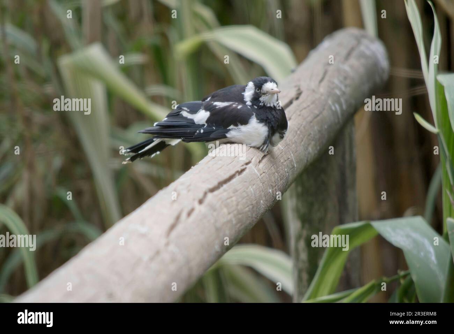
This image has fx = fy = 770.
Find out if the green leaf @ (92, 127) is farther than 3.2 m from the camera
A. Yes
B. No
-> B
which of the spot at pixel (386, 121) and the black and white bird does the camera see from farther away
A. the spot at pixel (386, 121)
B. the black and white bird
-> A
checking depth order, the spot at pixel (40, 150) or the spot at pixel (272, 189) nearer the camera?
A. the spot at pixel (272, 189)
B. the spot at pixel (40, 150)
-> A
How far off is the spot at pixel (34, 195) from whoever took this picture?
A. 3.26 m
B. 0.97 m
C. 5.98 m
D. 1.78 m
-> D
